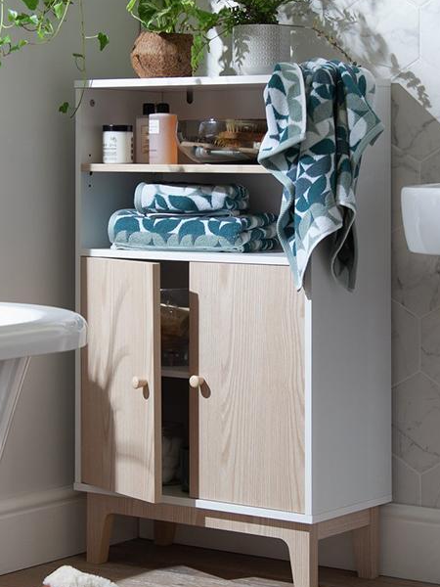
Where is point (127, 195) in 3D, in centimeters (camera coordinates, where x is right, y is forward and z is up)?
(-25, 338, 27)

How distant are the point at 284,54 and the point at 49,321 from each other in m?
1.26

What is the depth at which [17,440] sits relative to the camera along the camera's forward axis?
3.17 metres

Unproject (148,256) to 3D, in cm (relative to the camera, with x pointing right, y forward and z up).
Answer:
(-18, 308, 9)

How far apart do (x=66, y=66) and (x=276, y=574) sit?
56.2 inches

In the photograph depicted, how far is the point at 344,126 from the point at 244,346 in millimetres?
561

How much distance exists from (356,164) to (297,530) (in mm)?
847

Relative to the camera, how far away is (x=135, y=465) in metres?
3.04

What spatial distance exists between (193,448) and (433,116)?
3.26 feet

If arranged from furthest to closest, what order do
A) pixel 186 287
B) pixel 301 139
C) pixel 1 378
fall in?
pixel 186 287
pixel 301 139
pixel 1 378

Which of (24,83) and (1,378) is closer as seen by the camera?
(1,378)

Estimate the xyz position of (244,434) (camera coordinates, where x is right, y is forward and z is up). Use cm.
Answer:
(6, 293, -33)

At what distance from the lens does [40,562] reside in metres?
3.21

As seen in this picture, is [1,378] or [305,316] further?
[305,316]

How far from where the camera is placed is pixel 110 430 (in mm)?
3109

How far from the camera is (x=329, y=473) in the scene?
2880mm

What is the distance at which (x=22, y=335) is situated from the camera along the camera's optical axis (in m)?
1.97

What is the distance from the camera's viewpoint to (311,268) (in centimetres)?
281

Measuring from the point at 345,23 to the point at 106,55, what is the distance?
68 centimetres

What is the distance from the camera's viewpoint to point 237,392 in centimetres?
295

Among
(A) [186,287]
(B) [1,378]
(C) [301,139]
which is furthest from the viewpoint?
(A) [186,287]

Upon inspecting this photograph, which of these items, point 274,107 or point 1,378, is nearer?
point 1,378

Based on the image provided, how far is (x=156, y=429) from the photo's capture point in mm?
3003
